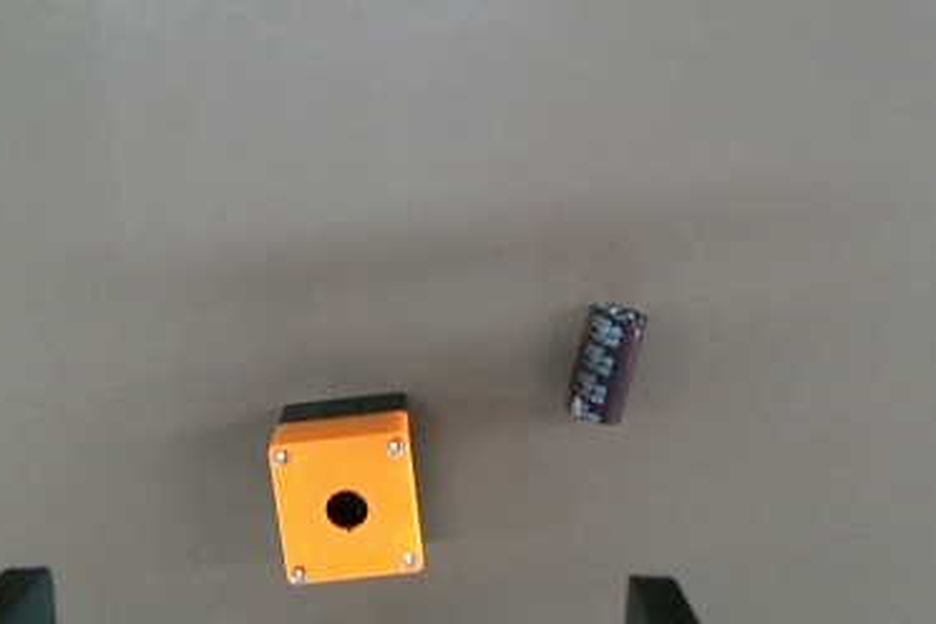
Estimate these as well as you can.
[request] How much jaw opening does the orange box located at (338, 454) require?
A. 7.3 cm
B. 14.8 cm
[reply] A
